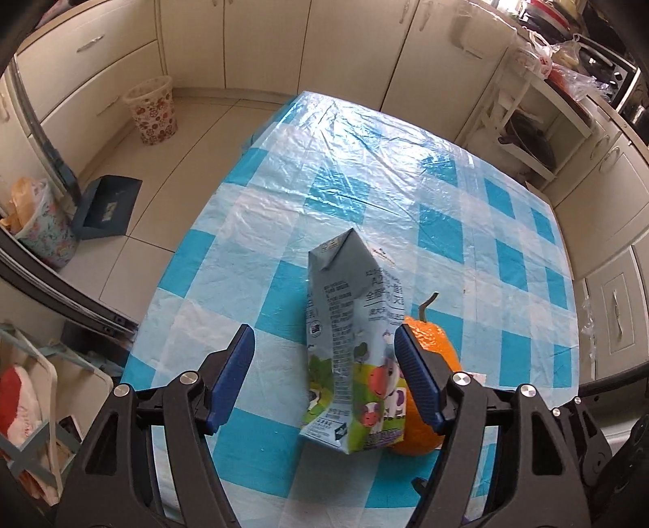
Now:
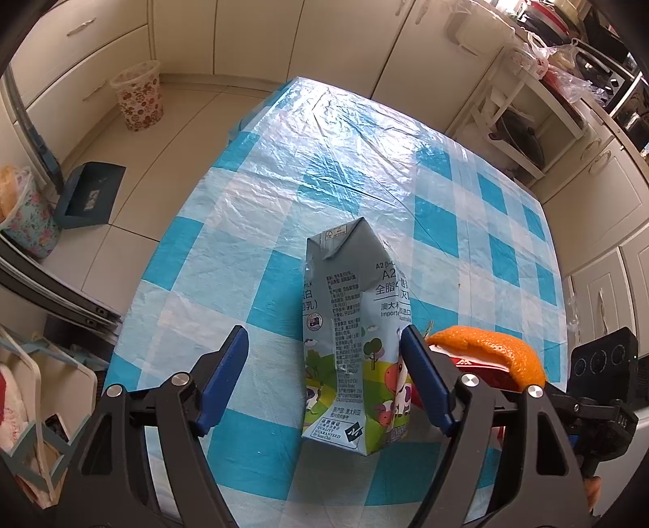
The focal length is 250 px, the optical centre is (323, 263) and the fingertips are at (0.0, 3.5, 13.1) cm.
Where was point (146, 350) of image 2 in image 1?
[160, 351]
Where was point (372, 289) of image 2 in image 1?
[363, 296]
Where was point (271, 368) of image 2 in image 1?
[276, 369]
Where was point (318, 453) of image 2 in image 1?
[317, 453]
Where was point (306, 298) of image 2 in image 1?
[308, 307]
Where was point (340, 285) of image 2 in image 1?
[336, 294]
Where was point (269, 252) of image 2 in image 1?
[277, 262]
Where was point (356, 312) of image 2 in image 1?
[350, 319]
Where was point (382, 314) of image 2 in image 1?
[370, 319]
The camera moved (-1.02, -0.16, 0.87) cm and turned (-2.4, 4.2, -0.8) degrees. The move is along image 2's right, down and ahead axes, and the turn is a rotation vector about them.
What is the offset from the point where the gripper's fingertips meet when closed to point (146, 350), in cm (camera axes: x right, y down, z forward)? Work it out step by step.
Same point in image 1: (160, 351)
Lens distortion: too large to triangulate
Depth ≈ 12.2 cm
Right of the camera ≈ -11.1 cm
Down from the camera ≈ 5.5 cm
Offset = (right, down, depth) - fingertips = (-11.1, 5.5, 12.2) - (0.0, 3.5, 13.1) = (-11.1, 2.0, -0.9) cm
Would closing now pinch that exact spot? no
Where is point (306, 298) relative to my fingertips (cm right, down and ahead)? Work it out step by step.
Same point in image 1: (308, 307)
Lens distortion: small
Corrected for the turn = (308, 307) rotated by (2.4, -4.2, 0.8) degrees = (289, 296)
Parallax in x = 289 - 306 = -17 px
Pixels from centre = 289 - 323 = -34 px
Depth = (focal length * move right - pixels from centre * move ahead) / parallax = (250 * (-1.02) - (-34) * 0.87) / (-17) = (-255 - (-29.58)) / (-17) = -225.42 / (-17) = 13.3 cm
Right of the camera = (x - centre x) * depth / focal length = (306 - 323) * 13.3 / 250 = -0.9 cm
Down from the camera = (y - centre y) * depth / focal length = (298 - 263) * 13.3 / 250 = 1.9 cm
Offset = (right, down, depth) - fingertips = (-0.9, 1.9, 13.3) - (0.0, 3.5, 13.1) = (-0.9, -1.6, 0.2) cm
Would closing now pinch that exact spot? maybe
